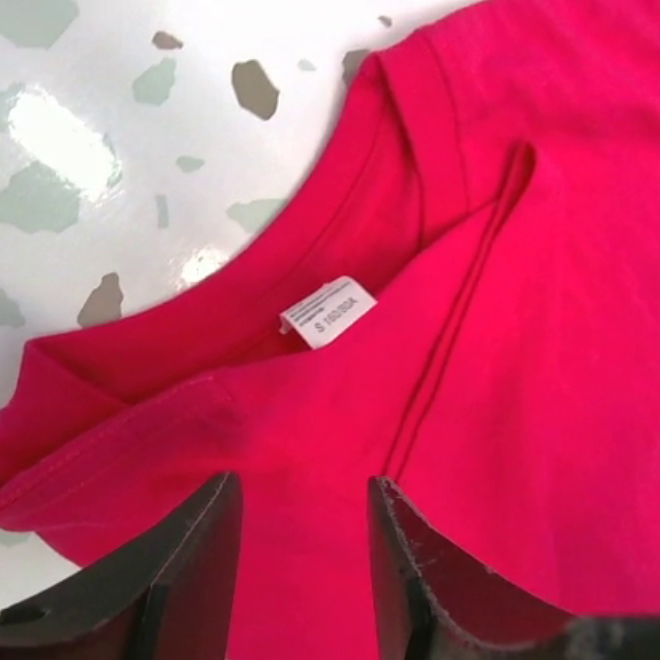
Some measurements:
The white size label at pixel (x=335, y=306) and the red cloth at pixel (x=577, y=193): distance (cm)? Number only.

13.2

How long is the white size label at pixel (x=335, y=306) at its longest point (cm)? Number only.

2.5

